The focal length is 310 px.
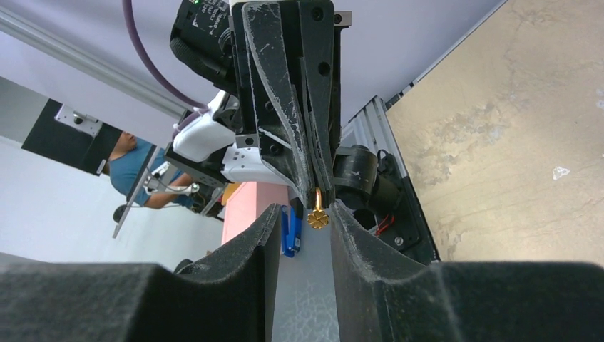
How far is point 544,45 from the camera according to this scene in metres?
0.439

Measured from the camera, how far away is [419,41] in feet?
2.094

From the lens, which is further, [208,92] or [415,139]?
[208,92]

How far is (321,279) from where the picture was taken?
2.049 feet

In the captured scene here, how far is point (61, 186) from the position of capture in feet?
7.850

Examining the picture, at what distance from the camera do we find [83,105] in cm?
77.8

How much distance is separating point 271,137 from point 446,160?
39.1 centimetres

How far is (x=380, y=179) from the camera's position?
1.674 ft

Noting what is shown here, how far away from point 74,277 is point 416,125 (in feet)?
2.029

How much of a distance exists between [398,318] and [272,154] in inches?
6.91

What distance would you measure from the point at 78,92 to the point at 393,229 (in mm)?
777

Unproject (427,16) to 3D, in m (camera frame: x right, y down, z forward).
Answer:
(0.246, -0.303, 0.601)

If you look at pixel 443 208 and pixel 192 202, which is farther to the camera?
pixel 192 202

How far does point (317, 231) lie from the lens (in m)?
0.708

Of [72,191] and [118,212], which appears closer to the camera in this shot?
[118,212]

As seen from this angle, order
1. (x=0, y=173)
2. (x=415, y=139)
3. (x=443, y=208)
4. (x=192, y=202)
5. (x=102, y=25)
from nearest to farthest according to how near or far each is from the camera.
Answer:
(x=443, y=208)
(x=415, y=139)
(x=102, y=25)
(x=192, y=202)
(x=0, y=173)

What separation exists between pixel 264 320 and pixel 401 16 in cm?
65.2

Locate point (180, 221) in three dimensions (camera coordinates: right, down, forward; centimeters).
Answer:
(-110.7, 46.5, 282.3)

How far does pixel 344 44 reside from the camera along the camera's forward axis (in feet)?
2.120

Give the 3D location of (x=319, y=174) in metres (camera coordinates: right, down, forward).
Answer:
(0.009, 0.002, 0.160)

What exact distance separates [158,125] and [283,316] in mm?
567

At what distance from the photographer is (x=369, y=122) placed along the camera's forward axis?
720 mm

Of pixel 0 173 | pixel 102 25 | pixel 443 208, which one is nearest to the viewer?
pixel 443 208
